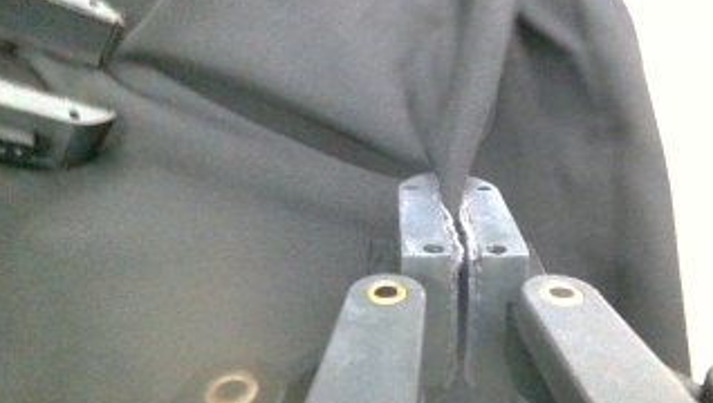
Seen from the camera, which is farther off, the spot at 353,269 or the spot at 265,352?
[A] the spot at 353,269
[B] the spot at 265,352
=> [A] the spot at 353,269
Seen from the camera, which is farther off, the black garment at 265,287 or the spot at 3,45?
[A] the black garment at 265,287
[B] the spot at 3,45
=> [B] the spot at 3,45
Seen from the camera, which is farther off, the spot at 711,249 or the spot at 79,66?
[A] the spot at 711,249
[B] the spot at 79,66
=> [B] the spot at 79,66
